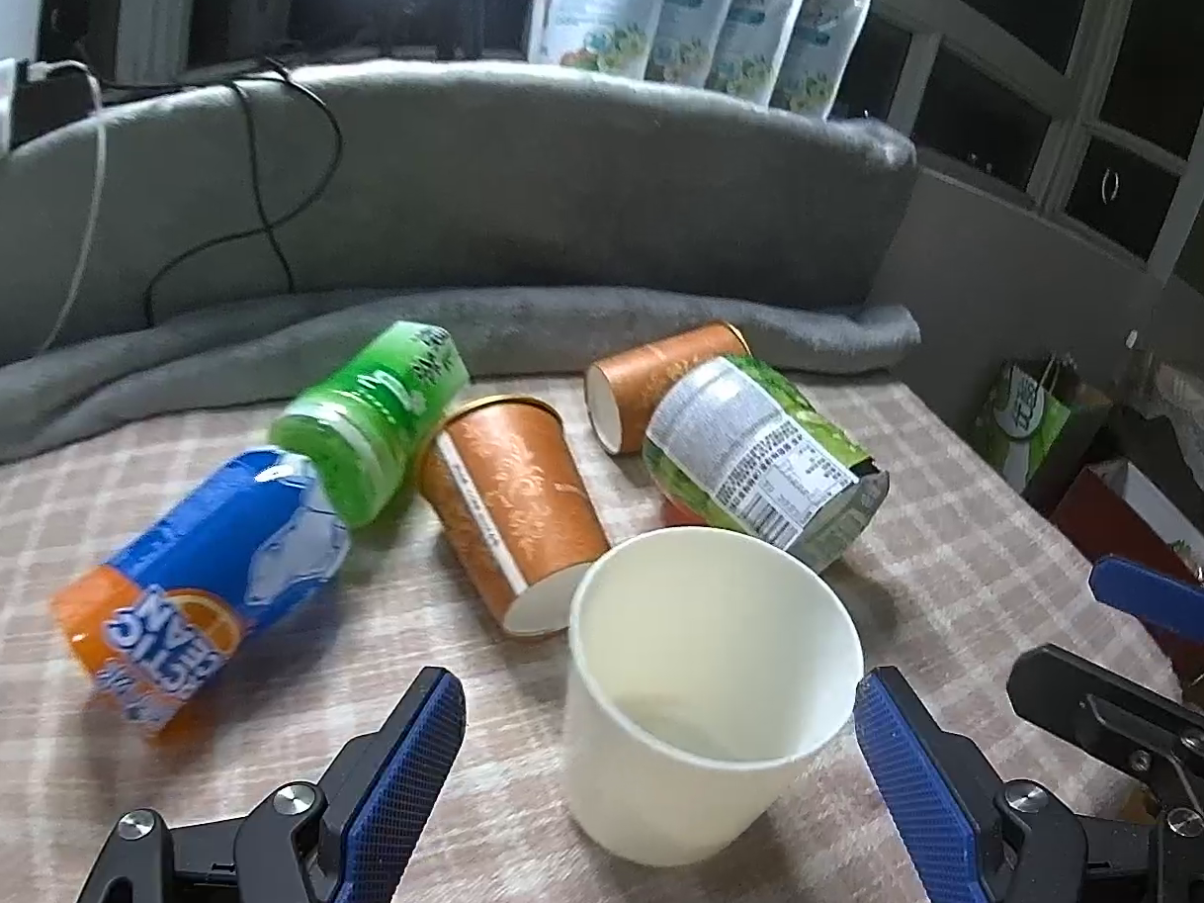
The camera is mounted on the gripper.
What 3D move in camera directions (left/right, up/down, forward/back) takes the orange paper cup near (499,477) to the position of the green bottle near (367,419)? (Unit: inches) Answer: Left by 2.5 inches / up by 1.0 inches / forward by 0.4 inches
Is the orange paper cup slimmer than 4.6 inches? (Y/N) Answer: Y
